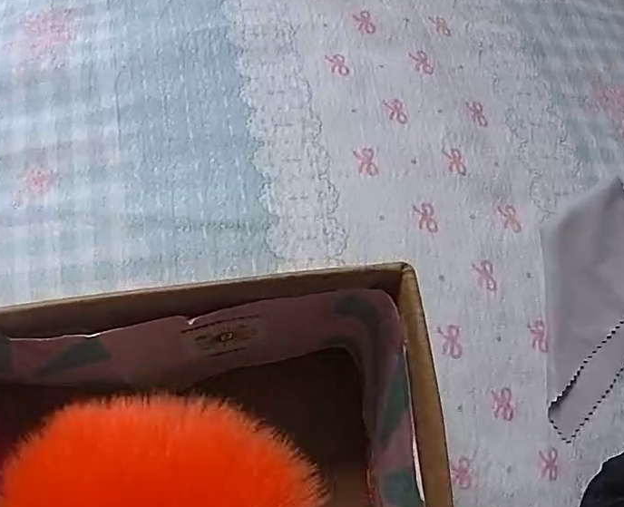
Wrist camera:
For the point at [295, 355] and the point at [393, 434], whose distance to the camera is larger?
The point at [295, 355]
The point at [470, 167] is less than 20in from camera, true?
Yes
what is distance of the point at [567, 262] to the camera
About 10.4in
